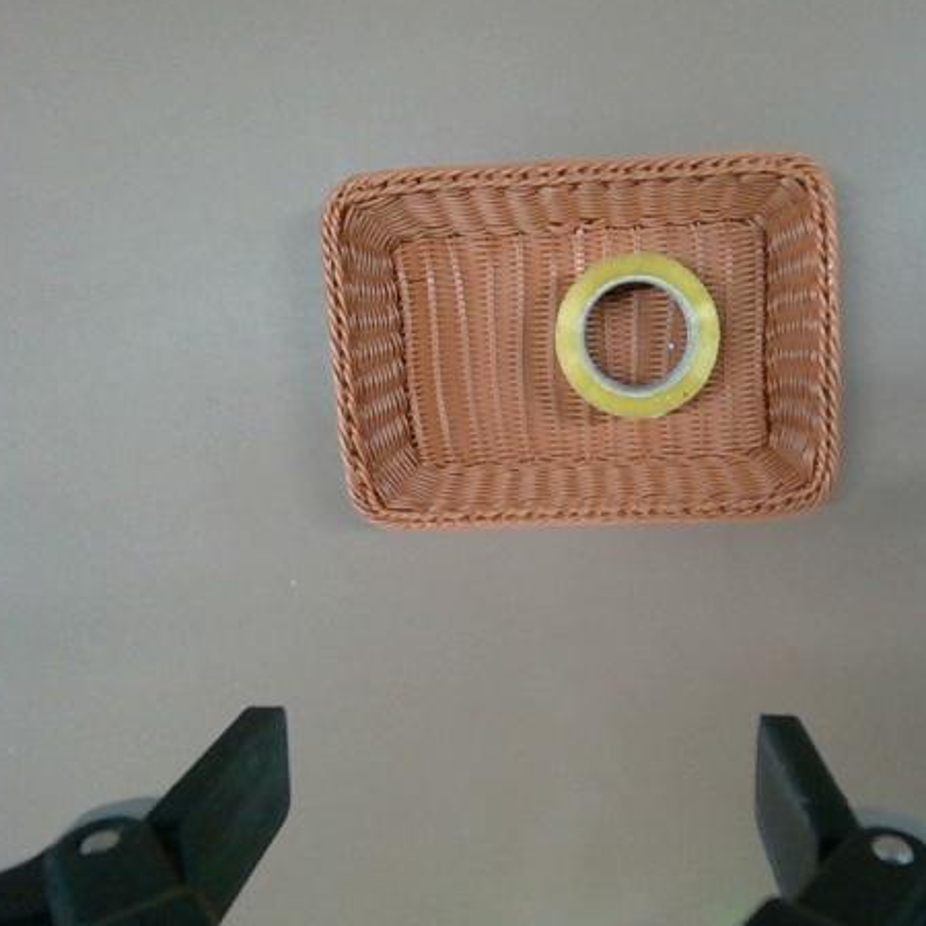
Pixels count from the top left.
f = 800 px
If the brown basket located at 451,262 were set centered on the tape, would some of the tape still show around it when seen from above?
No

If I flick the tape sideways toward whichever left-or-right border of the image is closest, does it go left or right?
Right

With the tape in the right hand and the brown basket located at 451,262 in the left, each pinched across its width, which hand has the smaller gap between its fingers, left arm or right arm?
Right arm

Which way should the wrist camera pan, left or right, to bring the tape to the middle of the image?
Right

